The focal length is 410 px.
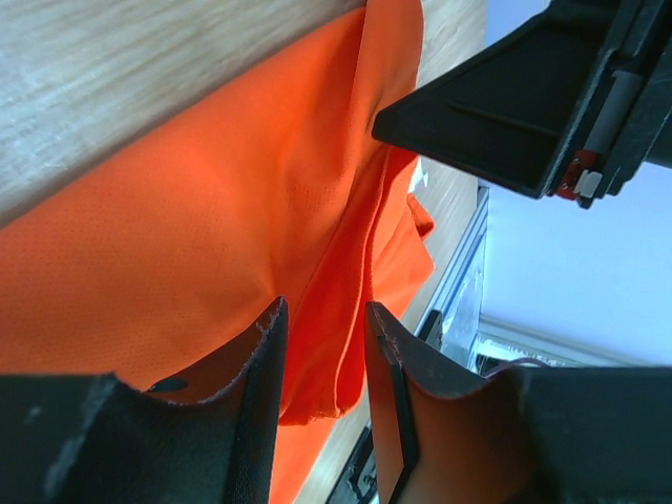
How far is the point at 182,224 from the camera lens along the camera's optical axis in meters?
0.132

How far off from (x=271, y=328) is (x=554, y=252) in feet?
1.891

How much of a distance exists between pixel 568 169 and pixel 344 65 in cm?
10.4

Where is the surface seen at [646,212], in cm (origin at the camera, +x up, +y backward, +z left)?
(4.9, -47.7, -36.2)

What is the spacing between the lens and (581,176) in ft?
0.497

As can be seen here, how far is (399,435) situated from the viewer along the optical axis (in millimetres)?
73

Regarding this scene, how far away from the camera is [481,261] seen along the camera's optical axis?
623 mm

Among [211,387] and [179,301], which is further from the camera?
[179,301]

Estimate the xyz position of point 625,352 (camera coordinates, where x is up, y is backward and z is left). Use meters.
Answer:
(-0.152, -0.633, -0.448)

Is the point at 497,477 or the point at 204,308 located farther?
the point at 204,308

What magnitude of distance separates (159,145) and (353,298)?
3.64 inches

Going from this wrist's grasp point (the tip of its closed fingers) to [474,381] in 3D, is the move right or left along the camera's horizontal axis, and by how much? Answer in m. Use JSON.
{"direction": "right", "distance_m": 0.028}

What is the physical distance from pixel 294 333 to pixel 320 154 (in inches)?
3.07

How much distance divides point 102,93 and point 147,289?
0.186 ft

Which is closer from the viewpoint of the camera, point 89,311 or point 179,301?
point 89,311

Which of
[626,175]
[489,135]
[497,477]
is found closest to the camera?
[497,477]

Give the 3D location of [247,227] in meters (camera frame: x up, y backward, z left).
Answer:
(0.010, -0.158, 0.034)

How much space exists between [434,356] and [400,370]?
0.012 metres

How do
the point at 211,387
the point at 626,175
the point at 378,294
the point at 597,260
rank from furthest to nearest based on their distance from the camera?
1. the point at 597,260
2. the point at 378,294
3. the point at 626,175
4. the point at 211,387

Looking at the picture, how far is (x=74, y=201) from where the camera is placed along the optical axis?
0.346 feet

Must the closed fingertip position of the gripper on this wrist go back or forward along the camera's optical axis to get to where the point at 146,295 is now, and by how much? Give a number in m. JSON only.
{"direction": "back", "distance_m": 0.022}

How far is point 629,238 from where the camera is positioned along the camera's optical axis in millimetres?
510

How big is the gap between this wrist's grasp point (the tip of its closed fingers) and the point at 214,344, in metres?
0.045

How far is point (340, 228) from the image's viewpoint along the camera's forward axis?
190mm

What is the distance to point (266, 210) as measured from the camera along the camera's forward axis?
0.167m

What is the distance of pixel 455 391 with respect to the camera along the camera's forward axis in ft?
0.226

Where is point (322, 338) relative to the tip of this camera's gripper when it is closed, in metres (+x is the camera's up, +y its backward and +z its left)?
(-0.016, -0.020, 0.002)
